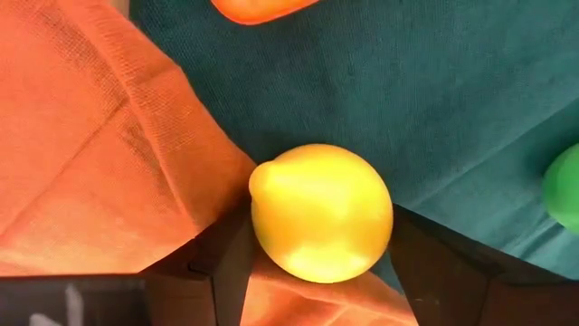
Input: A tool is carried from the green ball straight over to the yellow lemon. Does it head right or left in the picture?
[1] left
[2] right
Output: [1]
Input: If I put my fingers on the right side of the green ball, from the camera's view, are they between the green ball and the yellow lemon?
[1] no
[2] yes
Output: [1]
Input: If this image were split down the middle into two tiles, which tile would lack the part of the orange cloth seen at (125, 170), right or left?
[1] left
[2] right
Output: [2]
